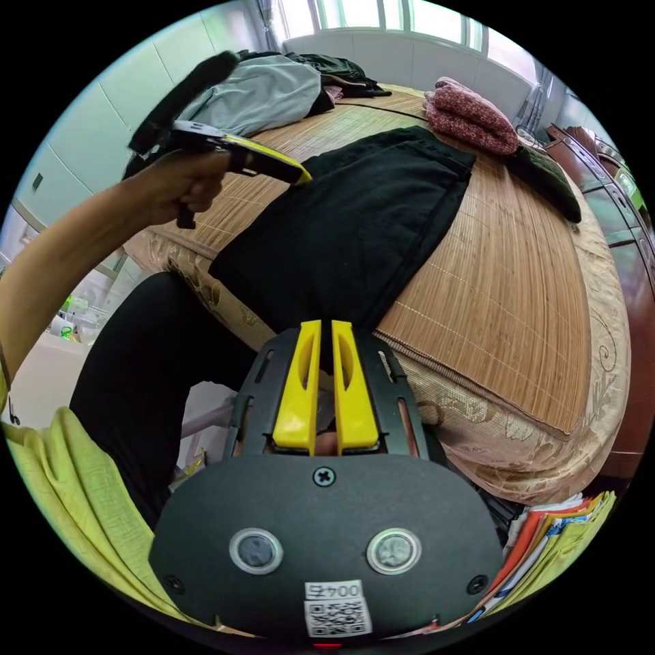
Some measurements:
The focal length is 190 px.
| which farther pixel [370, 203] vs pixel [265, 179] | Pixel [265, 179] |
